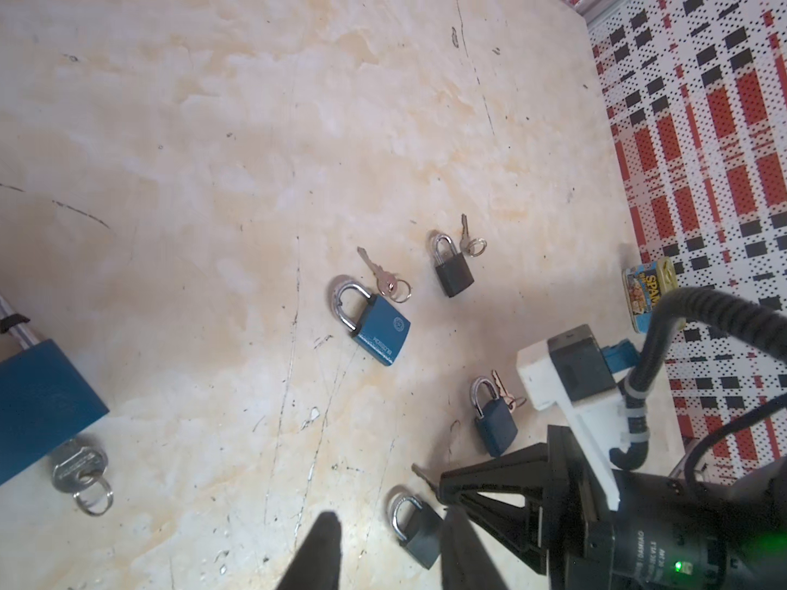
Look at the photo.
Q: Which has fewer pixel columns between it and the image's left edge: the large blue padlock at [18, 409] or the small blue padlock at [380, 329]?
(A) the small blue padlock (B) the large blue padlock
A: B
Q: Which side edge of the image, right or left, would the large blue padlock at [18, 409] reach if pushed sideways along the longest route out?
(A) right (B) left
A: A
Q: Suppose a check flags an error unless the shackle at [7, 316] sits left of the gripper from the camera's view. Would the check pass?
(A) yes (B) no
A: A
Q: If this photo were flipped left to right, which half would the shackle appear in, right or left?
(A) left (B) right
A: B
